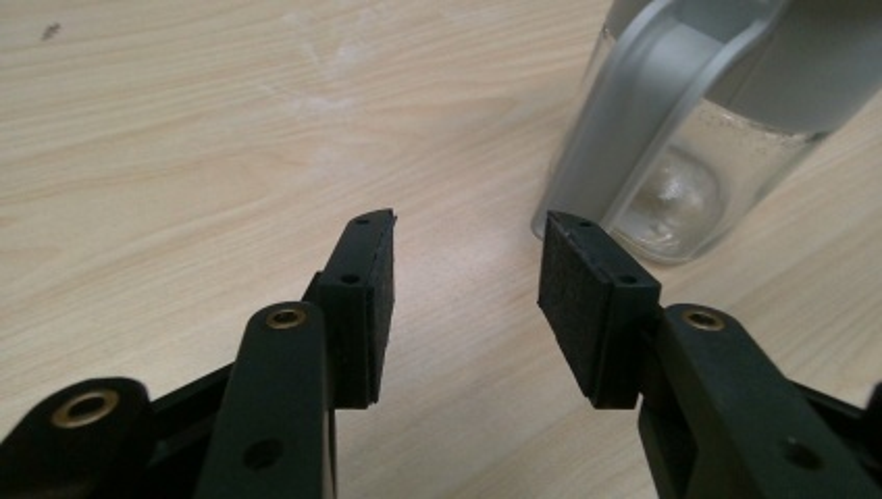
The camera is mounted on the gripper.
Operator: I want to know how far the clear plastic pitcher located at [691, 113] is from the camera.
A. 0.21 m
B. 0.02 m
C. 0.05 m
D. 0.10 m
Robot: D
